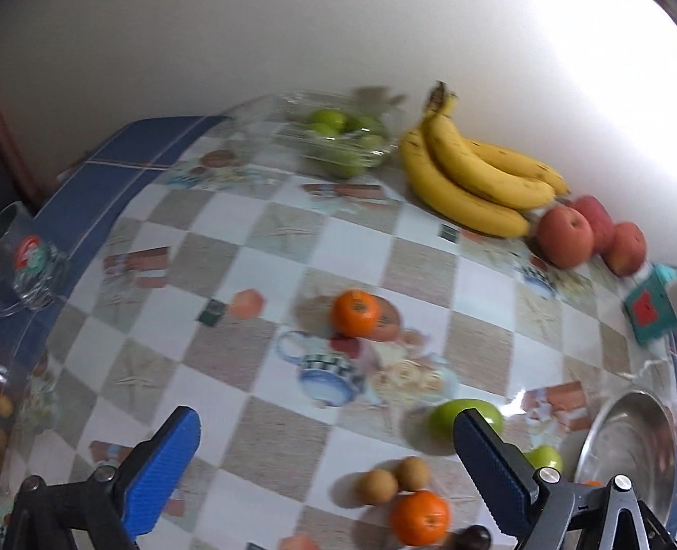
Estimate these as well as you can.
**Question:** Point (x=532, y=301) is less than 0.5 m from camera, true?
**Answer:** Yes.

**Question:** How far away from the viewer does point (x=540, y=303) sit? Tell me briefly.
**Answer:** About 0.269 m.

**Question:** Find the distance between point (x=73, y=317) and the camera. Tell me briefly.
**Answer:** About 0.234 m from the camera.

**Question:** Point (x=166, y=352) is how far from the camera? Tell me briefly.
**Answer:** I'd say 0.224 m.

